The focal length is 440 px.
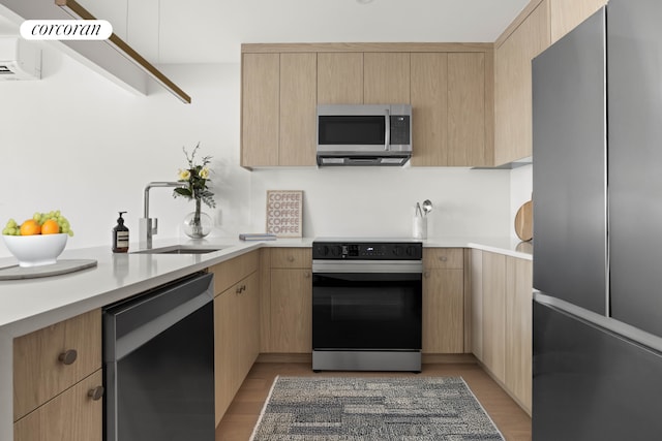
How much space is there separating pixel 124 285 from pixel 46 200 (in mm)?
3169

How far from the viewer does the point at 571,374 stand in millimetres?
1343

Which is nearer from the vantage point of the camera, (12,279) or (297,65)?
(12,279)

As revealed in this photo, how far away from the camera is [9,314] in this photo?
72cm

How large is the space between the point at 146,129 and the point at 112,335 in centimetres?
300

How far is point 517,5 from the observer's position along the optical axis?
8.89 feet

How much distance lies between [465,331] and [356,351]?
784 mm

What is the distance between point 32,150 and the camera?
11.7ft

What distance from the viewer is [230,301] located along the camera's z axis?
2.21 meters

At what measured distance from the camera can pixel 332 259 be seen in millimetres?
3008

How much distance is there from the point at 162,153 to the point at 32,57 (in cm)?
122

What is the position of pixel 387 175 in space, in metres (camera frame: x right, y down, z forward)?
(0.47, -0.38, 3.61)

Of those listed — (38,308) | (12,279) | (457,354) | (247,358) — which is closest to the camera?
(38,308)

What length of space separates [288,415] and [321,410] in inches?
7.3

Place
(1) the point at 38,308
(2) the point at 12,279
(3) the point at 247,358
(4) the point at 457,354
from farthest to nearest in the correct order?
1. (4) the point at 457,354
2. (3) the point at 247,358
3. (2) the point at 12,279
4. (1) the point at 38,308

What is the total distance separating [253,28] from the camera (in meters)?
3.03

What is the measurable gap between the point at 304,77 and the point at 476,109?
1320mm

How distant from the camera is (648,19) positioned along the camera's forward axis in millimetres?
994

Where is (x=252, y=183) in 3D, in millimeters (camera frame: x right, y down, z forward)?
(-653, -311, 3648)

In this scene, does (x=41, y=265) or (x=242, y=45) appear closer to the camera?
(x=41, y=265)

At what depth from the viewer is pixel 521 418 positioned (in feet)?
7.48

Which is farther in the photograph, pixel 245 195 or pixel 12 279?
pixel 245 195

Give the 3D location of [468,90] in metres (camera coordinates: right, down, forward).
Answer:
(1.04, -0.99, 3.30)
